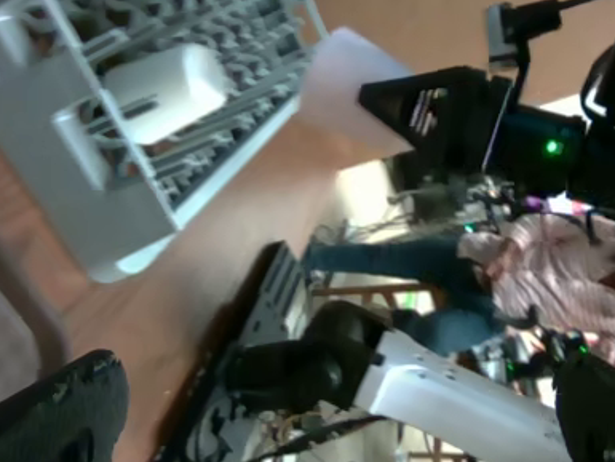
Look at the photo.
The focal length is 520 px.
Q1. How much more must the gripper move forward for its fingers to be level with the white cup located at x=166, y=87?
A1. about 34.4 cm

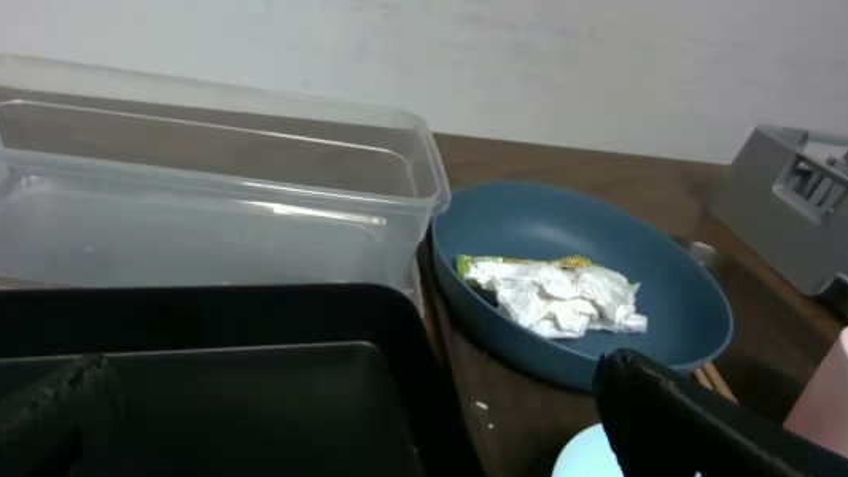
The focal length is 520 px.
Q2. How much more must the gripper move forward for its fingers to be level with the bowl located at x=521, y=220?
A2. about 31.6 cm

